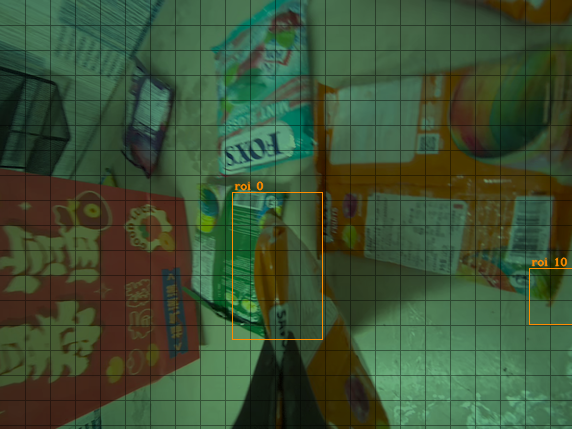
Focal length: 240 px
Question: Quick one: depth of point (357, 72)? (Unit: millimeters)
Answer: Roughly 209mm.

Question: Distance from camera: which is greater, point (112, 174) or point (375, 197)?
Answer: My answer is point (112, 174).

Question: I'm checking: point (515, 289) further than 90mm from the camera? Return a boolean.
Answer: true

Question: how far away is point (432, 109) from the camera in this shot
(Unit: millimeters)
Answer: It's about 154mm away.

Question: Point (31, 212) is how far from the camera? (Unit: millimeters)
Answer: About 213mm from the camera.

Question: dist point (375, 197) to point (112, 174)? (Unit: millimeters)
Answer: Estimated: 554mm.

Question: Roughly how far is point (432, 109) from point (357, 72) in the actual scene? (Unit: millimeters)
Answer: It's about 83mm.

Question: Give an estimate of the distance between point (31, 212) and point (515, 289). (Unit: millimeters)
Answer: approx 375mm

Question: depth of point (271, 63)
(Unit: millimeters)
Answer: Close to 222mm.

